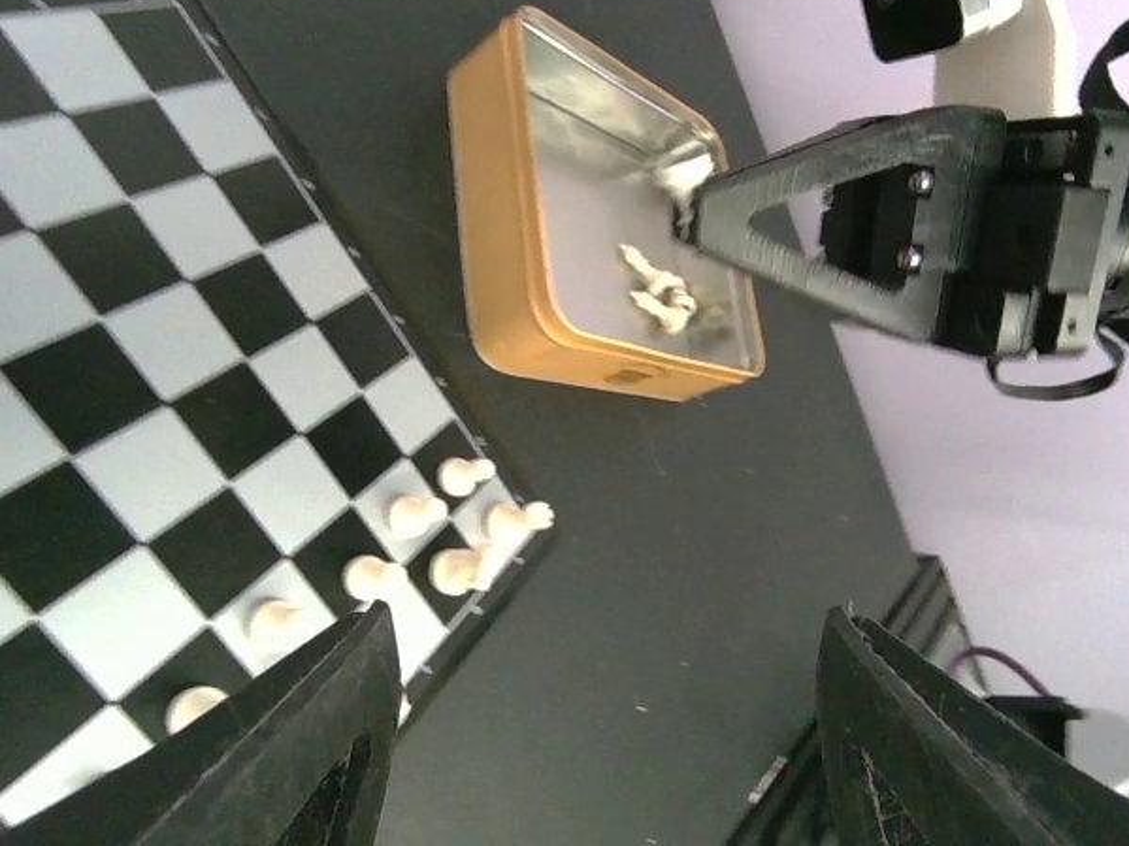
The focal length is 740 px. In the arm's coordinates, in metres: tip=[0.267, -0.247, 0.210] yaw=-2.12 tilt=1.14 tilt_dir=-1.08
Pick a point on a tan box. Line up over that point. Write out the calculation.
Tan box: at (562, 134)
Where the gripper would land: (136, 704)
Offset right in the image ~ 0.152 m
Offset up in the image ~ 0.336 m
Image right, in the arm's axes = (cos(yaw), sin(yaw)) = (cos(-2.12), sin(-2.12)) = (-0.522, -0.853)
Image up, in the arm's axes = (-sin(yaw), cos(yaw)) = (0.853, -0.522)
Move = offset right * image right + offset up * image up = 0.152 * (-0.522, -0.853) + 0.336 * (0.853, -0.522) = (0.207, -0.305) m
Target = tip + move = (0.267, -0.247) + (0.207, -0.305) = (0.474, -0.552) m
Length of the move = sqrt(0.207**2 + (-0.305)**2) = 0.369 m
Lined up to begin with (within 0.02 m)? 0.369 >= 0.02, so no
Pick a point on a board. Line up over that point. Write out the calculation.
Board: at (223, 404)
Where the gripper would land: (136, 704)
Offset right in the image ~ 0.002 m
Offset up in the image ~ 0.095 m
Image right, in the arm's axes = (cos(yaw), sin(yaw)) = (cos(-2.12), sin(-2.12)) = (-0.522, -0.853)
Image up, in the arm's axes = (-sin(yaw), cos(yaw)) = (0.853, -0.522)
Move = offset right * image right + offset up * image up = 0.002 * (-0.522, -0.853) + 0.095 * (0.853, -0.522) = (0.080, -0.051) m
Target = tip + move = (0.267, -0.247) + (0.080, -0.051) = (0.347, -0.298) m
Length of the move = sqrt(0.080**2 + (-0.051)**2) = 0.095 m
Lined up to begin with (within 0.02 m)? 0.095 >= 0.02, so no
